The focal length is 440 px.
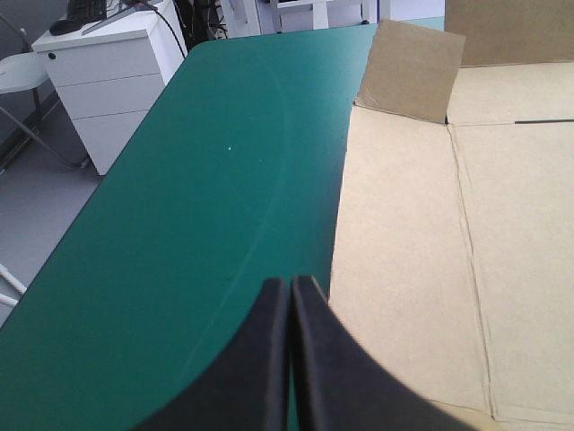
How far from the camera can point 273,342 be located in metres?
0.08

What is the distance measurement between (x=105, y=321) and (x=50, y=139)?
2220 mm

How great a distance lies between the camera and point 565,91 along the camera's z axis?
1.551 ft

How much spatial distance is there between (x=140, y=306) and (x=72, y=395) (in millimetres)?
73

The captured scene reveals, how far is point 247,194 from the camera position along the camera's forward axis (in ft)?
1.42

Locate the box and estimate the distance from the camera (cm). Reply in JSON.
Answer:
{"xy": [404, 269], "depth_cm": 33.0}

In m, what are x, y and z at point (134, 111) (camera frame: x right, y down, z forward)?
(-0.560, -0.306, 1.670)

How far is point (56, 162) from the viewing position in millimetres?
2089

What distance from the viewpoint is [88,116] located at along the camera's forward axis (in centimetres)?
168.7

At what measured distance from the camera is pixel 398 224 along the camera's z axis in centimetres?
35.9

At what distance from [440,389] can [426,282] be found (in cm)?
7.9

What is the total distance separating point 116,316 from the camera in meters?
0.34

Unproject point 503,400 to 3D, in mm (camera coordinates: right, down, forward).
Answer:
(127, 119, 259)

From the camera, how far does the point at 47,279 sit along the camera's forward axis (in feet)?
1.26

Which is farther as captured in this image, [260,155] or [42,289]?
[260,155]

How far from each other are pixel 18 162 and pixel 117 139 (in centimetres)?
73.5

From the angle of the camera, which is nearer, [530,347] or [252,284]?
[530,347]

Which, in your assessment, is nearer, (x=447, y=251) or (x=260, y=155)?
(x=447, y=251)
